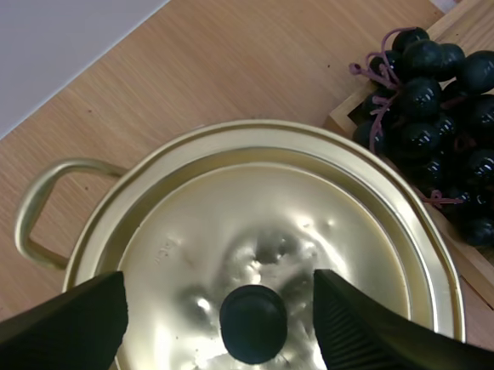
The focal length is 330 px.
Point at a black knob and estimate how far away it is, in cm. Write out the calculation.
Location: (252, 310)
Edges: (253, 285), (253, 363)
Apparent size = 363 − 285 = 78 px
True size ≈ 2.7 cm
Distance = focal length × true size / apparent size = 330 × 2.7 / 78 = 11.4 cm
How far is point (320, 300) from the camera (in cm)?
10.8
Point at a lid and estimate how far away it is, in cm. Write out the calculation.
Location: (243, 203)
Edges: (70, 264), (451, 264)
Apparent size = 451 − 70 = 381 px
True size ≈ 16.6 cm
Distance = focal length × true size / apparent size = 330 × 16.6 / 381 = 14.4 cm
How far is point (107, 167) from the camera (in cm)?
15.4
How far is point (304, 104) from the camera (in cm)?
23.2
